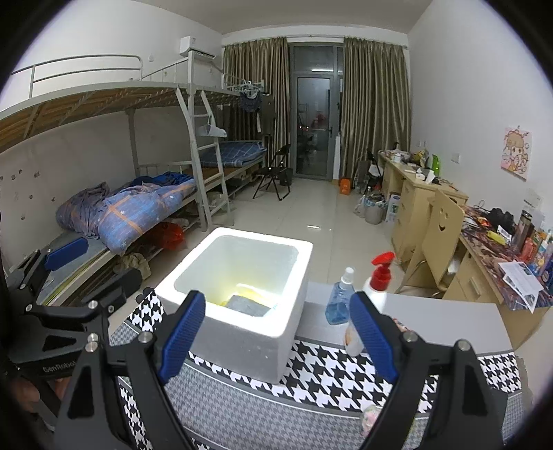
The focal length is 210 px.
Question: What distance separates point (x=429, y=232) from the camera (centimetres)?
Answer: 102.4 centimetres

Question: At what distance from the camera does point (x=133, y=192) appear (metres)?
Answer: 1.180 metres

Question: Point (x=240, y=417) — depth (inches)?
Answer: 8.8 inches

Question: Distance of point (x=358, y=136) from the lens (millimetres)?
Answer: 3030 millimetres

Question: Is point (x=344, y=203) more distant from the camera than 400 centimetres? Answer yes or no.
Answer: No

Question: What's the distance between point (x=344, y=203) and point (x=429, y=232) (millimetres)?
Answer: 1915 millimetres

